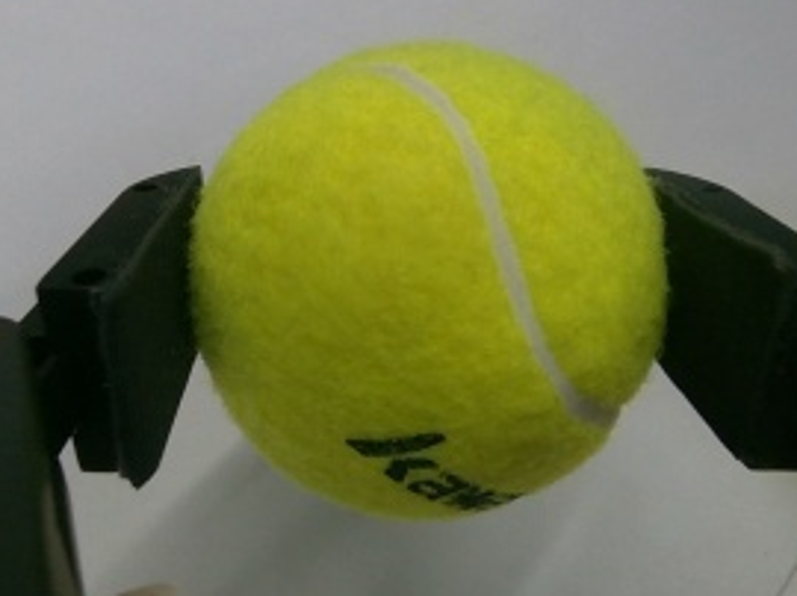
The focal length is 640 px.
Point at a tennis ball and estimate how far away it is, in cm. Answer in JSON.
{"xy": [426, 255], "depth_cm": 5.8}
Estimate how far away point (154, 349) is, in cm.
8.0
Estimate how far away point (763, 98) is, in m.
0.23
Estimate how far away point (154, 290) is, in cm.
8.0
